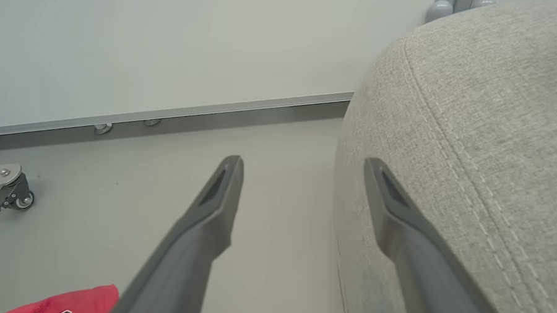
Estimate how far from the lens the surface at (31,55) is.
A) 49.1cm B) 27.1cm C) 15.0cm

A

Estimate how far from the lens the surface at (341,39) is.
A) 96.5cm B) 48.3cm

B

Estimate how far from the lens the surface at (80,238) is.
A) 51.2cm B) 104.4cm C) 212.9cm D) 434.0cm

A

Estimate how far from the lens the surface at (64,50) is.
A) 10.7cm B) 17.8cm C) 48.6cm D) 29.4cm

C

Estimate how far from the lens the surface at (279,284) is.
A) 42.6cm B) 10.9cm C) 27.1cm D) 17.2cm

A

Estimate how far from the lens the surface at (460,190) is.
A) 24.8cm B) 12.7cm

B

